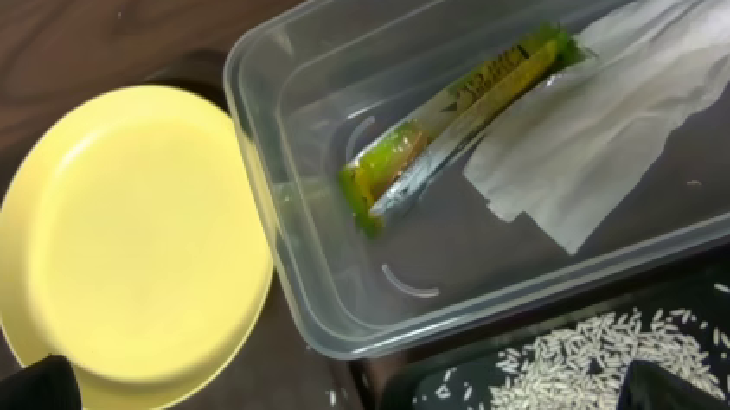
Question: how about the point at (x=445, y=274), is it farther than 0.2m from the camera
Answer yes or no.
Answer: yes

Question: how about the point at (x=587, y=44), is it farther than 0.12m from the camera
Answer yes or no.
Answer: yes

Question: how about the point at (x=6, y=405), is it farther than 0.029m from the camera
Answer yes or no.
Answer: yes

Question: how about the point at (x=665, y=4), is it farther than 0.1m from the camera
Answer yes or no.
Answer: yes

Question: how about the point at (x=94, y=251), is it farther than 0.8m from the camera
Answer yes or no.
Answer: no

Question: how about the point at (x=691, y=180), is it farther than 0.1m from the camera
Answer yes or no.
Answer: yes

